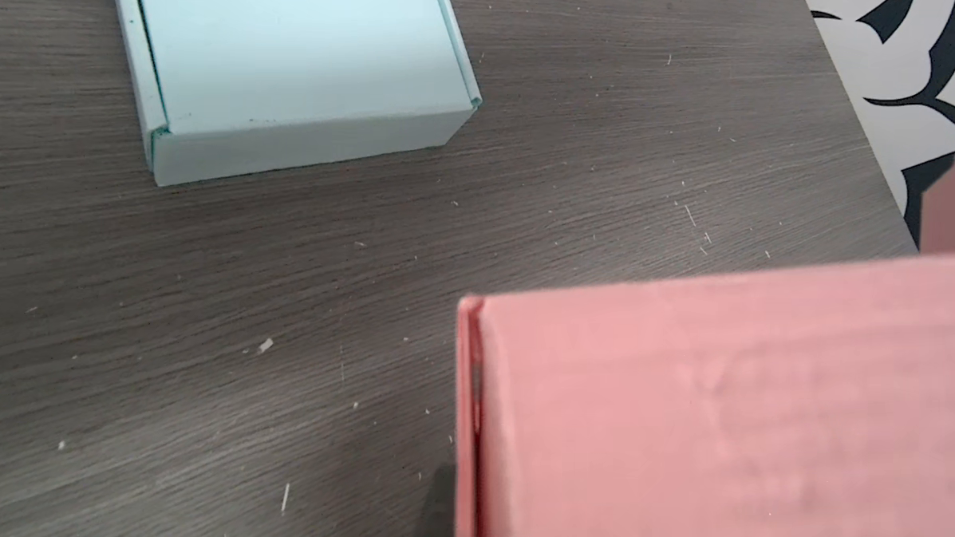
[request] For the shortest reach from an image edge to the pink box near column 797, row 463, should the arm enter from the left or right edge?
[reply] right
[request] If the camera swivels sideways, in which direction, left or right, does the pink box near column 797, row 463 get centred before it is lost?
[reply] right
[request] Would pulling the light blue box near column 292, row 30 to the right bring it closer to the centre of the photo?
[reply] yes
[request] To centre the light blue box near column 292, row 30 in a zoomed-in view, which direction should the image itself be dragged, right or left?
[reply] right
